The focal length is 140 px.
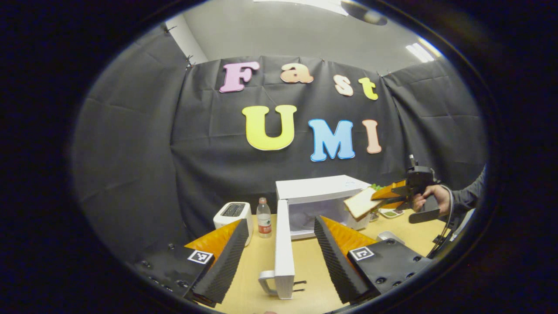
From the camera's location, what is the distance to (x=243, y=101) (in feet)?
2.724

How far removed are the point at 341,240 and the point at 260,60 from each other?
1.245 meters

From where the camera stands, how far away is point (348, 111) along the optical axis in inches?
36.70

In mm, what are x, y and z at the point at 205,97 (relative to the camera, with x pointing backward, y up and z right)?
(-781, 492, -506)

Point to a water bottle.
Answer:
(263, 216)

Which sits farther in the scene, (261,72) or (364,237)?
(261,72)

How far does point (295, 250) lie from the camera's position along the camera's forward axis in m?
0.482

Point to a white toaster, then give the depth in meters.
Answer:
(231, 214), 0.522 meters

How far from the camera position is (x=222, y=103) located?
805 mm

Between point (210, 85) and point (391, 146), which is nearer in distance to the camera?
point (210, 85)

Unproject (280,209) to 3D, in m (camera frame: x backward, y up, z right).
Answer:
(-0.414, -0.176, 0.007)

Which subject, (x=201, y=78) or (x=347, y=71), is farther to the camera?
(x=347, y=71)

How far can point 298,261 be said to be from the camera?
0.402 meters

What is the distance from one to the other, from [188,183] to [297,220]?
72.2 cm

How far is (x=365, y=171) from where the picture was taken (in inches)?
37.49

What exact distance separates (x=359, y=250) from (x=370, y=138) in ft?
3.821

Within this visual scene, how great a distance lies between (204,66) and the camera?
762 millimetres

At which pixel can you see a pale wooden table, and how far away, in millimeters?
(261,261), 407 millimeters

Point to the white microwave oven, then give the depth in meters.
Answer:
(320, 192), 0.532 meters

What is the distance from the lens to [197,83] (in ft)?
2.511

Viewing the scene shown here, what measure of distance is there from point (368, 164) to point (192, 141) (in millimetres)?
1299
